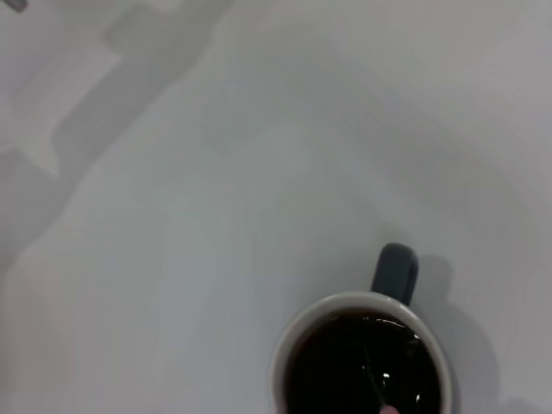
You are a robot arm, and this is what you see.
how far is the spot at pixel column 503, row 55 from the spot at pixel column 32, row 166 in real life
37.1 cm
The spot at pixel column 5, row 348 is less than 15 cm from camera, true? Yes or no?
No
In terms of depth, which comes first from the camera: the spot at pixel column 503, row 55 or the spot at pixel column 40, row 23?
The spot at pixel column 503, row 55
